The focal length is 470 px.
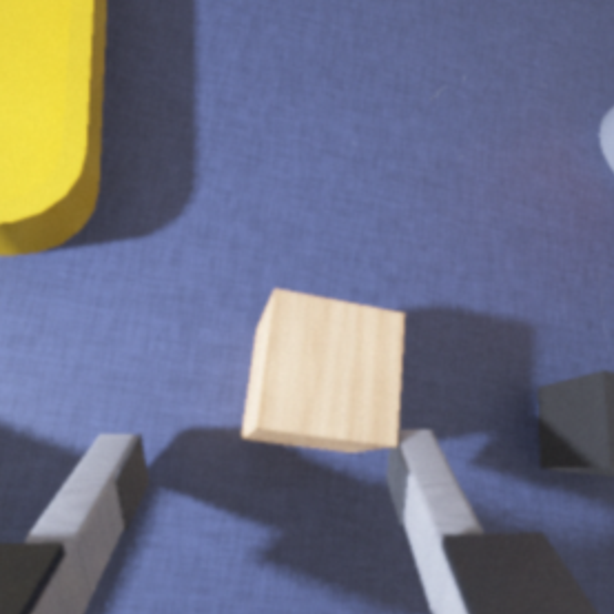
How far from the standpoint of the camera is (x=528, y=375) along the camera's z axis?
0.210 meters

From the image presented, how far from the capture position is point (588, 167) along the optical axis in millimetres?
264

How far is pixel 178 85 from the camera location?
0.221m

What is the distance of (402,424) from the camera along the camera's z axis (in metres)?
0.189

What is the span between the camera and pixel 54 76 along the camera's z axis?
205 millimetres

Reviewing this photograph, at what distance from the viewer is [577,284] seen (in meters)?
0.235

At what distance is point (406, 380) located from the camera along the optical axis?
19.6 centimetres

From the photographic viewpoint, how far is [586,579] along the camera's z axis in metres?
0.182
